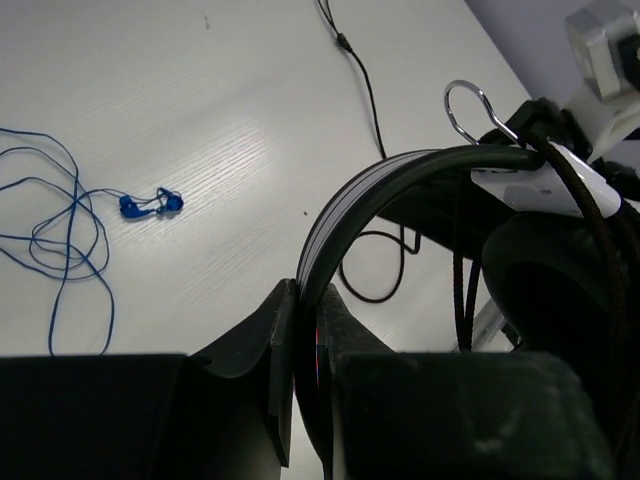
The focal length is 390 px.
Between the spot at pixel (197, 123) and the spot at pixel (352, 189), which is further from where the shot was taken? the spot at pixel (197, 123)
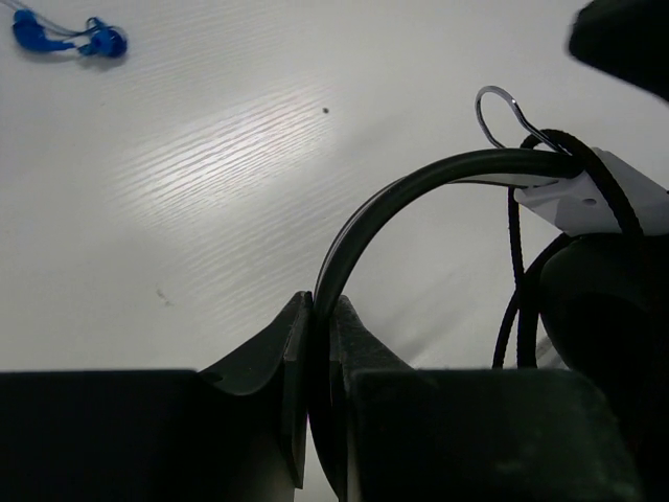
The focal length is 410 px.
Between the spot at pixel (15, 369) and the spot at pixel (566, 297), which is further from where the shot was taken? the spot at pixel (15, 369)
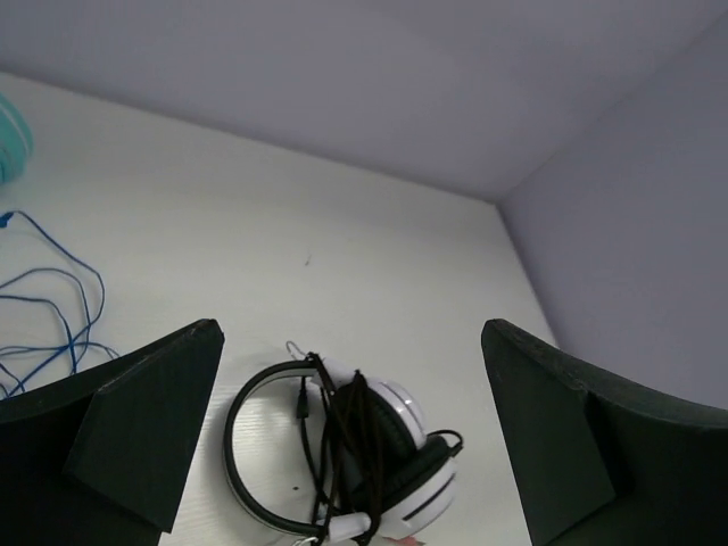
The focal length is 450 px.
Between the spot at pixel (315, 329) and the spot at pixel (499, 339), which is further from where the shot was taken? the spot at pixel (315, 329)
